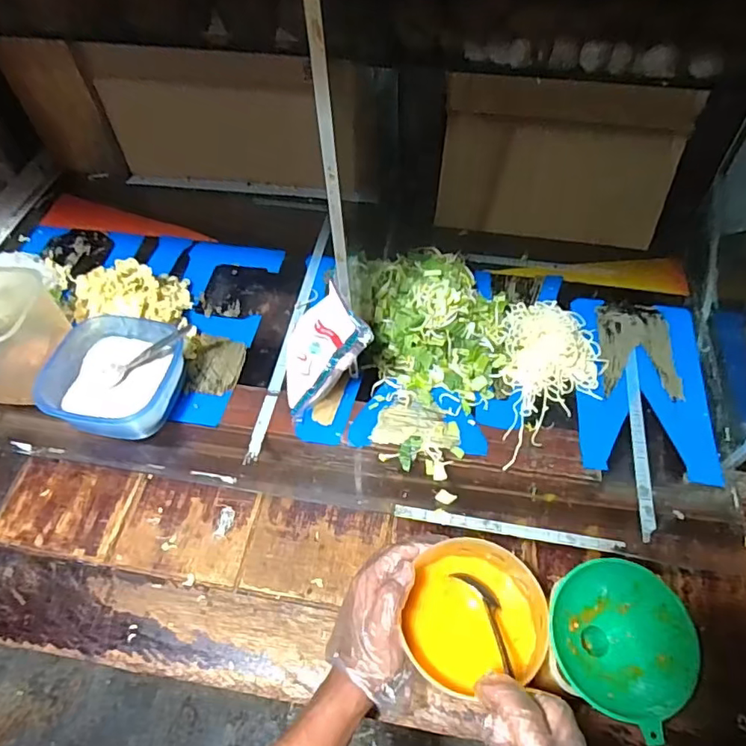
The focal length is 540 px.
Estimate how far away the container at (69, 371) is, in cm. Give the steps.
Endpoints: (36, 377), (183, 377)
Real span ≈ 14.9 cm
Span in pixels = 183 - 36 = 147 px
Distance from the camera = focal length × real span / span in pixels = 540 × 14.9 / 147 = 54.7 cm
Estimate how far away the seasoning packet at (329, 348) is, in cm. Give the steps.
Endpoints: (365, 322), (291, 413)
Real span ≈ 11.0 cm
Span in pixels = √((365 - 291)² + (413 - 322)²) = 117 px
Distance from the camera = focal length × real span / span in pixels = 540 × 11.0 / 117 = 50.8 cm
